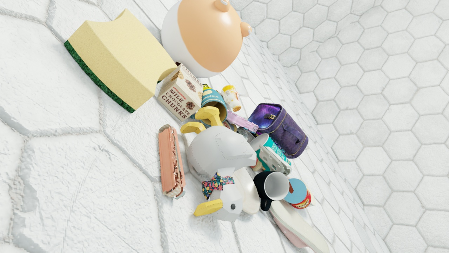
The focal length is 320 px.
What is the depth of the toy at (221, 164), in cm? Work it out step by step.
Edge pixels: (212, 106), (231, 221)
True size across the view ~ 28.1 cm
Size in the image = sqrt((231 - 212)**2 + (221 - 106)**2) = 117 px
Depth = focal length * true size / size in the image = 320 * 28.1 / 117 = 76.9 cm
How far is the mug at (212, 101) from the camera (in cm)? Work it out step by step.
Edge pixels: (207, 85), (206, 127)
True size across the view ~ 12.2 cm
Size in the image = sqrt((207 - 206)**2 + (127 - 85)**2) = 42 px
Depth = focal length * true size / size in the image = 320 * 12.2 / 42 = 93.0 cm
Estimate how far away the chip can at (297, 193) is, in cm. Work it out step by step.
Edge pixels: (297, 178), (297, 209)
True size across the view ~ 10.5 cm
Size in the image = 209 - 178 = 31 px
Depth = focal length * true size / size in the image = 320 * 10.5 / 31 = 108.4 cm
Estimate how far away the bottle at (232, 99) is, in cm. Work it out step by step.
Edge pixels: (225, 85), (237, 111)
True size across the view ~ 11.1 cm
Size in the image = sqrt((237 - 225)**2 + (111 - 85)**2) = 29 px
Depth = focal length * true size / size in the image = 320 * 11.1 / 29 = 122.5 cm
